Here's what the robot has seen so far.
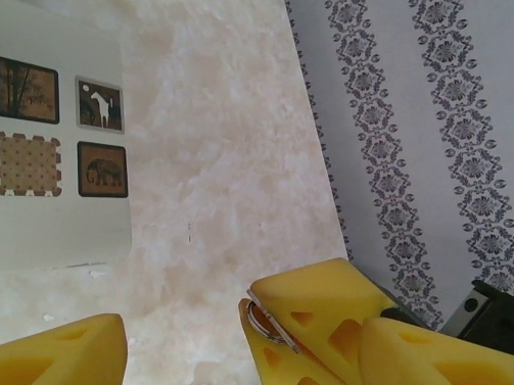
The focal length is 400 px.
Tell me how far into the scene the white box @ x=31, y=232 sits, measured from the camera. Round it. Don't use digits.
Twenty-four centimetres.
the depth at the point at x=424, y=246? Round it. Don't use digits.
Sixty-eight centimetres.
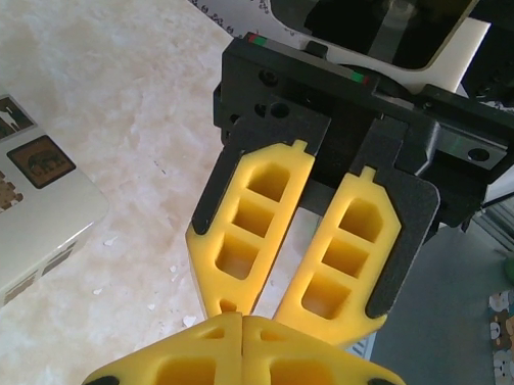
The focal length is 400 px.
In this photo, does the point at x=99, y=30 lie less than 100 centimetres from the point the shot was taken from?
Yes.
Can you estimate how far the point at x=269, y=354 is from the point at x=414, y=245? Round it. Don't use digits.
Six centimetres.
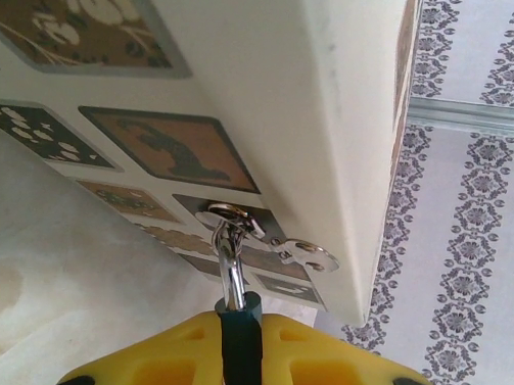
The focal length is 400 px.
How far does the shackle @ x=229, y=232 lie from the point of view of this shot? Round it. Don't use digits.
Ten centimetres.
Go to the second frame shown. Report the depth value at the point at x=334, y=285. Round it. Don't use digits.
Eleven centimetres.
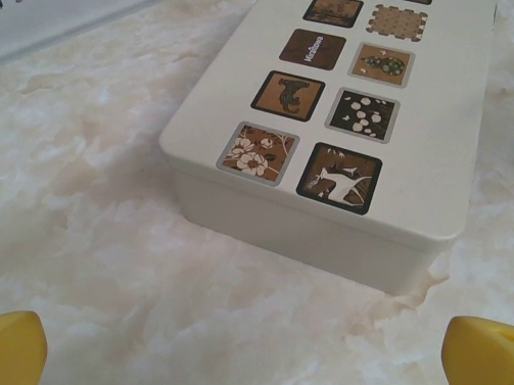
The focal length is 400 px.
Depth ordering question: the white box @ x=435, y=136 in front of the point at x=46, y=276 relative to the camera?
Yes.
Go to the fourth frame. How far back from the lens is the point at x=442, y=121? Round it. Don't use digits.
Twenty-four centimetres.
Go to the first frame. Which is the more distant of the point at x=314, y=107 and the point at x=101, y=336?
The point at x=314, y=107.
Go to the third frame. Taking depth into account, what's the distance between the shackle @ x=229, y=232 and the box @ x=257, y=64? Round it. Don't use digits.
Five centimetres.
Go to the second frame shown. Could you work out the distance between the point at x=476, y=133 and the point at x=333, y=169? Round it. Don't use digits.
Five centimetres.
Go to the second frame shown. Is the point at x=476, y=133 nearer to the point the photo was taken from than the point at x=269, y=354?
No.
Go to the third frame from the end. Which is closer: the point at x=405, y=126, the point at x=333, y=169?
The point at x=405, y=126.
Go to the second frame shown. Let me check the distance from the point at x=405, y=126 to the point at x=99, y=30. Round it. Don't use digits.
Fifty-three centimetres.
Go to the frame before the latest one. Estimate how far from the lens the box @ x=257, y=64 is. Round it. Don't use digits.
Five centimetres.
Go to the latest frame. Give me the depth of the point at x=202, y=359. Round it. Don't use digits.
Twenty-five centimetres.
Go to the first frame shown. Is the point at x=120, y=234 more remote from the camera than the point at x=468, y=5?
No.
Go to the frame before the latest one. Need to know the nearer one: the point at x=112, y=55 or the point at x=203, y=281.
The point at x=112, y=55.
